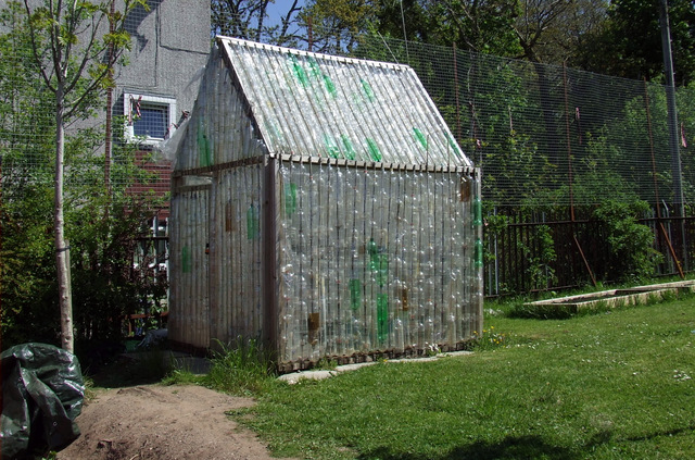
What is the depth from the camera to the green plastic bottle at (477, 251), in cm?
864.8
